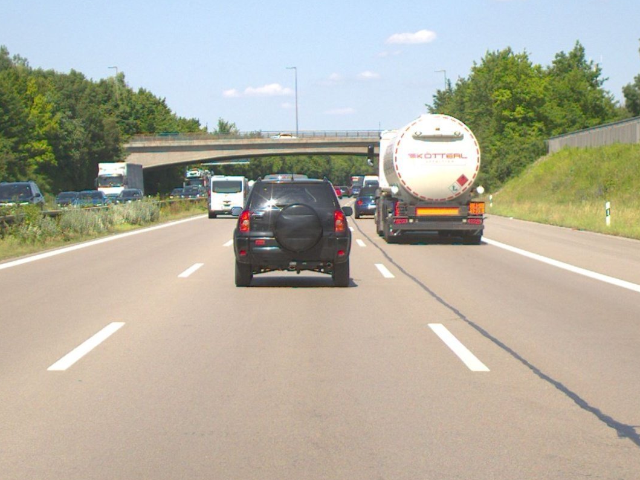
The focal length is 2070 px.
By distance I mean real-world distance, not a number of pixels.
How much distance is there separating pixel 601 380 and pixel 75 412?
15.3ft

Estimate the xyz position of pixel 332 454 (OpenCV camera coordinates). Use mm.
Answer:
(70, 1210, 11780)

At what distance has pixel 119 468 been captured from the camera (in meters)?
11.2

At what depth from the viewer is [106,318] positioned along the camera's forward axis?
78.1 ft

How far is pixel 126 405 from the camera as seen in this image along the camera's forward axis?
566 inches

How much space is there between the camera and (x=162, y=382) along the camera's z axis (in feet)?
52.7

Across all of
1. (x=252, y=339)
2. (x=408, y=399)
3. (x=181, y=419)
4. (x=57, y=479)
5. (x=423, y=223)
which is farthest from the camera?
(x=423, y=223)

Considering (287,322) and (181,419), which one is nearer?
(181,419)

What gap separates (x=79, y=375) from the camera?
652 inches

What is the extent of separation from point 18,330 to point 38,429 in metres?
8.59

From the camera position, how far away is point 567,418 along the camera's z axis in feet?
45.4

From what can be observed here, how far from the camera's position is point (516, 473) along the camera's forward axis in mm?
11141

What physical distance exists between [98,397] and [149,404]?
0.55 meters

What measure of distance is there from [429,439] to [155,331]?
31.0 ft

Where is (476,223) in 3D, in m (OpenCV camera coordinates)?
(4.00, -0.42, 52.90)

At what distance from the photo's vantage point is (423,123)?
5275 cm

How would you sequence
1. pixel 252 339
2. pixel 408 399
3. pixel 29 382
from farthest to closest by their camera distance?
1. pixel 252 339
2. pixel 29 382
3. pixel 408 399

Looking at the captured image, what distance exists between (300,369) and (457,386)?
6.50ft

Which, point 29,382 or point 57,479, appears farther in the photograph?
point 29,382

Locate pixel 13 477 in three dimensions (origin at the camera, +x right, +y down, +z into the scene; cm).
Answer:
(-160, 123, 1081)

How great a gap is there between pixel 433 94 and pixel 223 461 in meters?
42.2

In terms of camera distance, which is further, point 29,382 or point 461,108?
point 461,108

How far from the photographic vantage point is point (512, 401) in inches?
586
